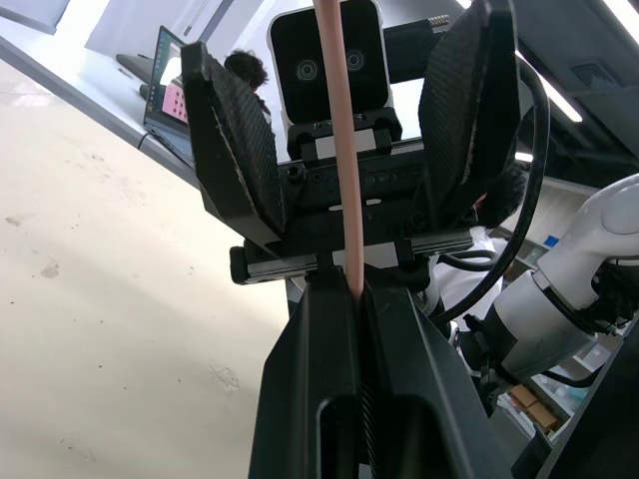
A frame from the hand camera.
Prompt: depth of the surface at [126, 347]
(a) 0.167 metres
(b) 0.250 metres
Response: b

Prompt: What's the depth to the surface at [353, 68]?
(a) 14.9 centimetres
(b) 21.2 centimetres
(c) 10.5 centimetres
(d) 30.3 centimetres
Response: a

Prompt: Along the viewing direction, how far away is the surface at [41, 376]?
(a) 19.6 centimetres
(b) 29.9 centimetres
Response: a

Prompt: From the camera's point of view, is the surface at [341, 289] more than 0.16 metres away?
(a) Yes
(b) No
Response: b

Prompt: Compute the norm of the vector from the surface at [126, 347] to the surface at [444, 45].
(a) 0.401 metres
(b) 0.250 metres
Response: b

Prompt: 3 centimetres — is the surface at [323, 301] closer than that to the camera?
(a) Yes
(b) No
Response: b

